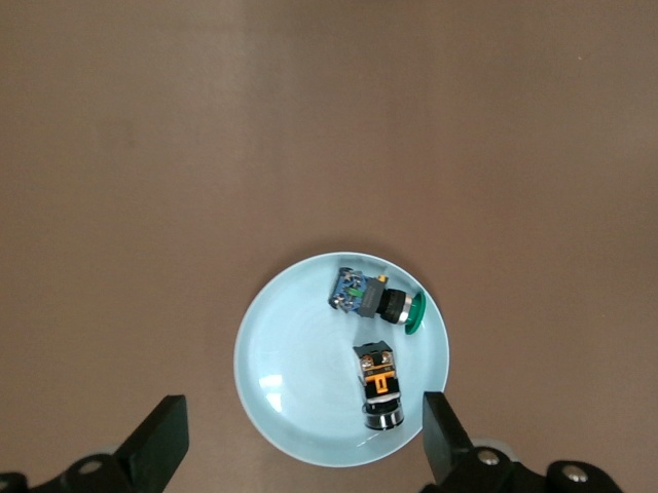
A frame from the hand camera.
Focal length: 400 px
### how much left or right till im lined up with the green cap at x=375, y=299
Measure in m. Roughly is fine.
right 0.05

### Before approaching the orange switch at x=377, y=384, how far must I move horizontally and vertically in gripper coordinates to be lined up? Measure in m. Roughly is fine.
right 0.05 / down 0.06

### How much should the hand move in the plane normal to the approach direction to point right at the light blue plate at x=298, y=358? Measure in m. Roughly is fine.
left 0.02 / down 0.05

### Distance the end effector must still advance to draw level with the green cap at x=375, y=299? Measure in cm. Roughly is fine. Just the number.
17

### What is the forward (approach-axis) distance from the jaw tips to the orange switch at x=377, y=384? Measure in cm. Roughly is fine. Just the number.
16

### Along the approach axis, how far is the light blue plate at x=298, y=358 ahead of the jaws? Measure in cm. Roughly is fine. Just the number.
18

